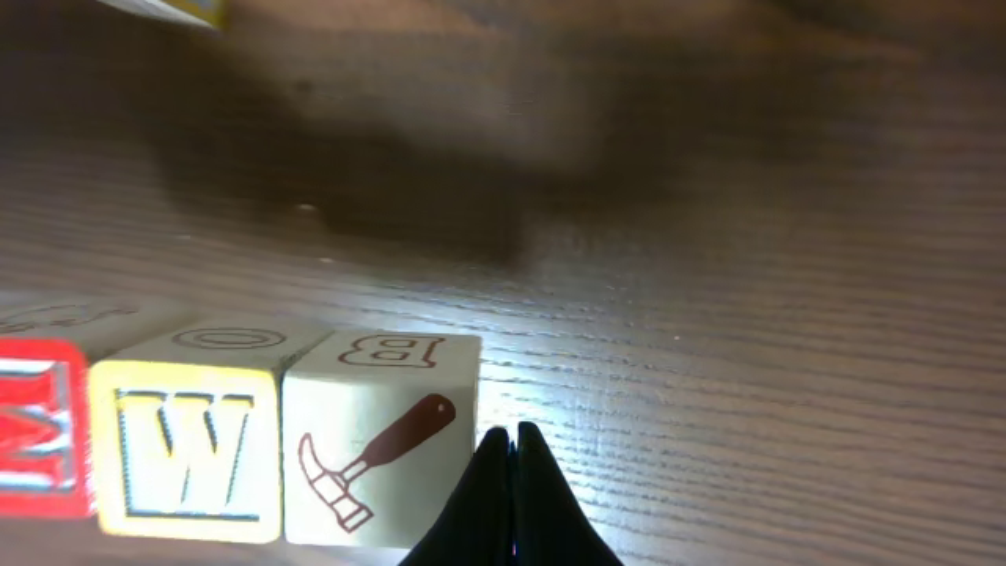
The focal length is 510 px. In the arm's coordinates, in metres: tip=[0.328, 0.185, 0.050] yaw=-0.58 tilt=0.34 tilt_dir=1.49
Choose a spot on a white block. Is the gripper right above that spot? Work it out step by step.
White block: at (378, 448)
Going straight down, the gripper lands at: (532, 371)
Offset right in the picture: about -0.017 m
Offset up in the picture: about 0.009 m, ignoring height (the point only appears below the landing spot because of the viewpoint)
Picture right, in the arm's axes = (cos(yaw), sin(yaw)) = (cos(-0.58), sin(-0.58)) = (0.836, -0.548)
Picture up, in the arm's axes = (-sin(yaw), cos(yaw)) = (0.548, 0.836)
Move = offset right * picture right + offset up * picture up = -0.017 * (0.836, -0.548) + 0.009 * (0.548, 0.836) = (-0.009, 0.017) m
Target = tip + move = (0.328, 0.185) + (-0.009, 0.017) = (0.319, 0.202) m
Length of the move = sqrt((-0.009)^2 + 0.017^2) = 0.019 m
Lined up (within 0.02 m)? 0.019 < 0.02, so yes
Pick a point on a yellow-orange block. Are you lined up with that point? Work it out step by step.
Yellow-orange block: at (187, 448)
Going straight down, the gripper lands at: (532, 371)
Offset right in the picture: about -0.047 m
Offset up in the picture: about 0.008 m, ignoring height (the point only appears below the landing spot because of the viewpoint)
Picture right, in the arm's axes = (cos(yaw), sin(yaw)) = (cos(-0.58), sin(-0.58)) = (0.836, -0.548)
Picture up, in the arm's axes = (-sin(yaw), cos(yaw)) = (0.548, 0.836)
Move = offset right * picture right + offset up * picture up = -0.047 * (0.836, -0.548) + 0.008 * (0.548, 0.836) = (-0.035, 0.032) m
Target = tip + move = (0.328, 0.185) + (-0.035, 0.032) = (0.293, 0.217) m
Length of the move = sqrt((-0.035)^2 + 0.032^2) = 0.047 m
Lined up (within 0.02 m)? 0.047 >= 0.02, so no
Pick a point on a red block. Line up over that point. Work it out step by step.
Red block: at (38, 433)
Going straight down, the gripper lands at: (532, 371)
Offset right in the picture: about -0.075 m
Offset up in the picture: about 0.010 m, ignoring height (the point only appears below the landing spot because of the viewpoint)
Picture right, in the arm's axes = (cos(yaw), sin(yaw)) = (cos(-0.58), sin(-0.58)) = (0.836, -0.548)
Picture up, in the arm's axes = (-sin(yaw), cos(yaw)) = (0.548, 0.836)
Move = offset right * picture right + offset up * picture up = -0.075 * (0.836, -0.548) + 0.010 * (0.548, 0.836) = (-0.057, 0.049) m
Target = tip + move = (0.328, 0.185) + (-0.057, 0.049) = (0.271, 0.234) m
Length of the move = sqrt((-0.057)^2 + 0.049^2) = 0.075 m
Lined up before the move (within 0.02 m)? 0.075 >= 0.02, so no
